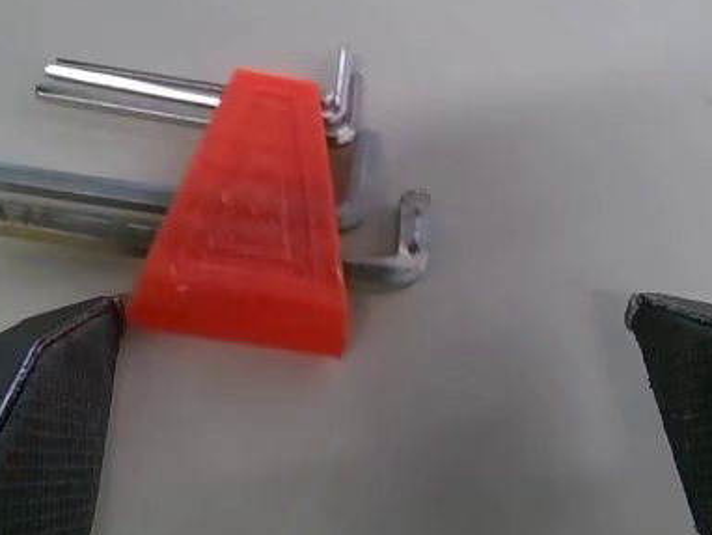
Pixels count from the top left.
- How far back from the lens is pixel <429, 446> (centimetres)? Roughly is fine. Just the number.
= 11
- What's the 3D distance pixel <248, 129> to pixel <79, 409> (centimetres)? Roughly is fine. Just the number.
= 5
- Pixel <79, 409> closer than pixel <226, 232>? (Y/N)
= Y
- How much distance separates the camera from pixel <235, 120> (centimetres)? Roughly is fine. Just the number.
= 11
- Looking at this photo, what's the depth of pixel <237, 293> (centimetres)? Roughly is fine. Just the number.
= 10
- Camera-to-pixel <677, 448> range (centimetres)? Roughly is fine. Just the number.
= 9
- Looking at this photo, what's the depth of pixel <248, 129> (centimetres)? Roughly is fine. Just the number.
= 11
